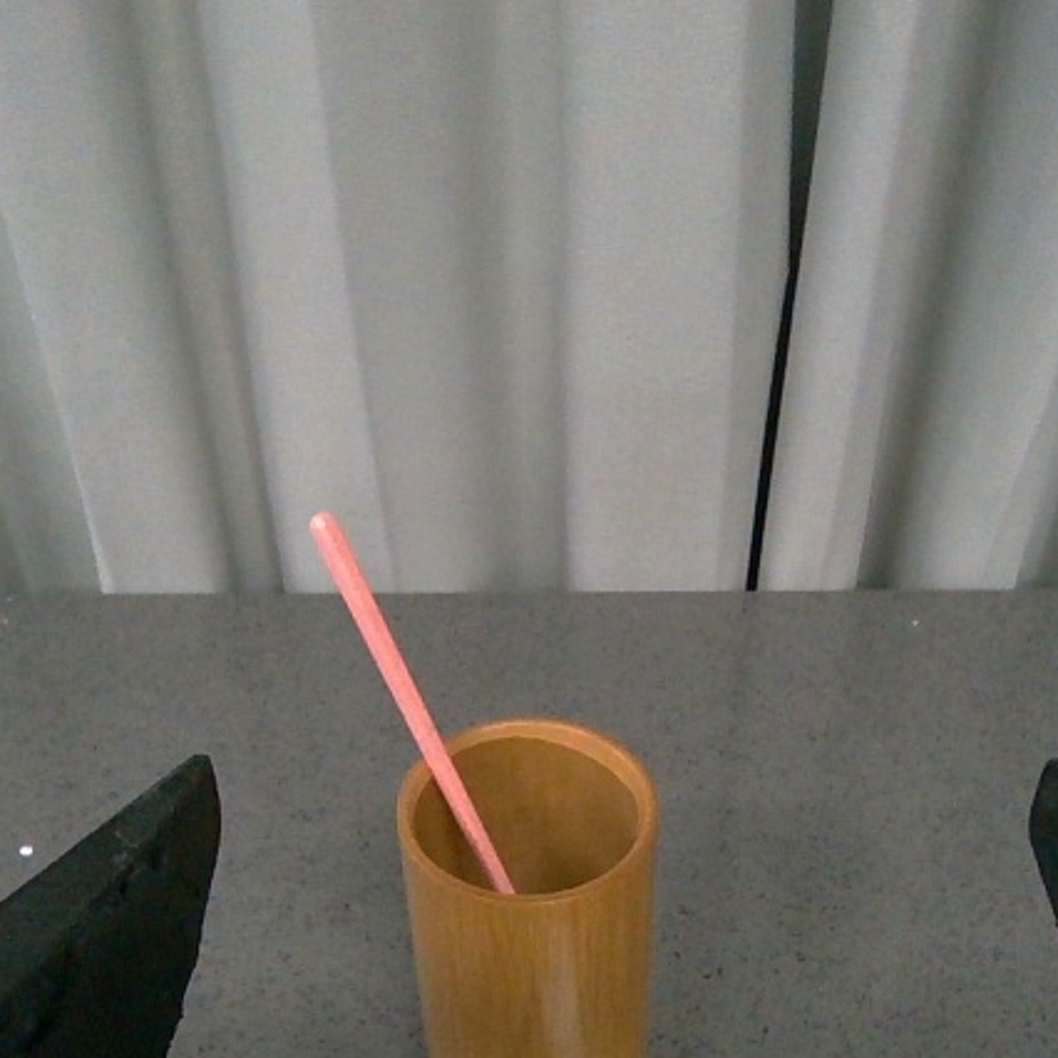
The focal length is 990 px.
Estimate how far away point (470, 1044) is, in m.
0.321
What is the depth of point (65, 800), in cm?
50.2
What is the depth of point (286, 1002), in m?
0.399
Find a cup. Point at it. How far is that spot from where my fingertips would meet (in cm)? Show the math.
Where the fingertips would meet: pixel (602, 786), depth: about 10.0 cm
Cup: pixel (532, 974), depth: about 29.1 cm
Ahead = object depth - fingertip depth = 29.1 - 10.0 = 19.1 cm
Right of the fingertips: about -0.6 cm
Down from the fingertips: about 9.9 cm
Straight-line distance = sqrt(ahead^2 + right^2 + down^2) = sqrt(19.1^2 + (-0.6)^2 + 9.9^2) = 21.5 cm
